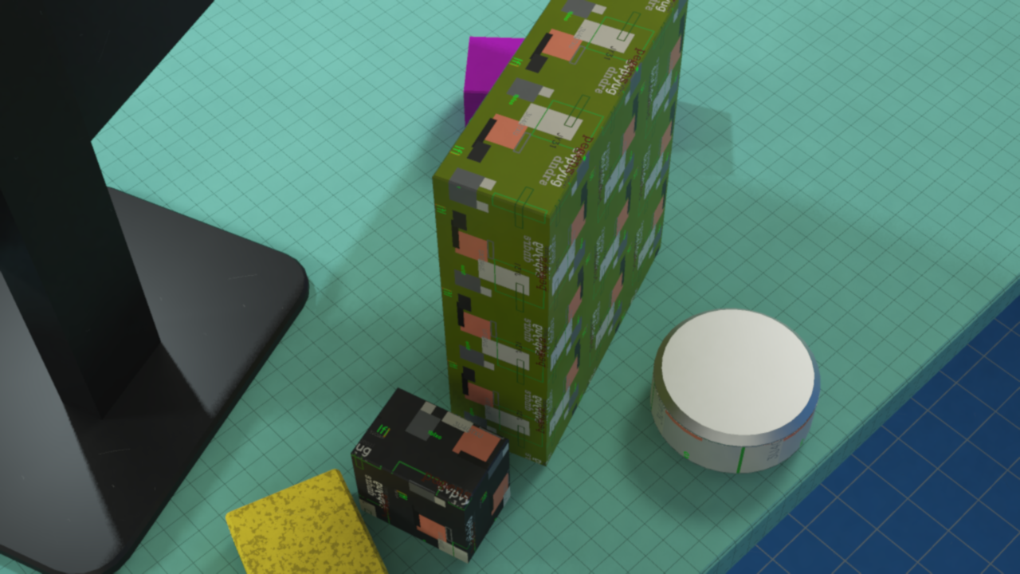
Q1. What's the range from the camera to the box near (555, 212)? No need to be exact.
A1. 594 mm.

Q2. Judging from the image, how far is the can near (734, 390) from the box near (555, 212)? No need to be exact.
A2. 186 mm.

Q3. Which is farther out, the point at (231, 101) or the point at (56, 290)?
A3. The point at (231, 101).

